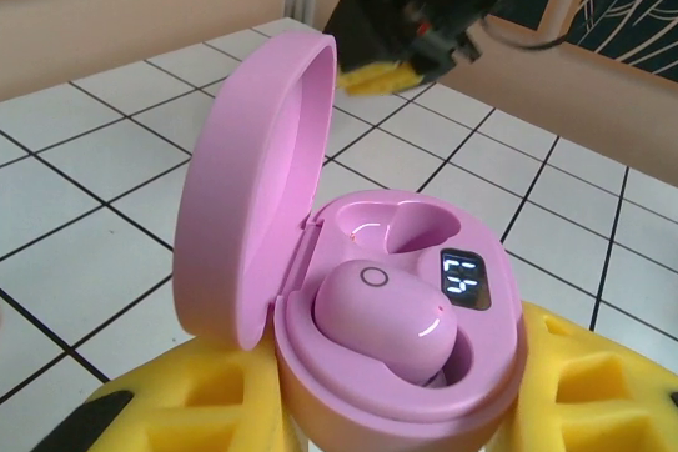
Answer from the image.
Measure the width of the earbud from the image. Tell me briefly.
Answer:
Something like 1.3 cm.
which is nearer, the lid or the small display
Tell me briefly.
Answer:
Closer: the lid
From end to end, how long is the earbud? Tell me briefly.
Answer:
close to 2.1 cm
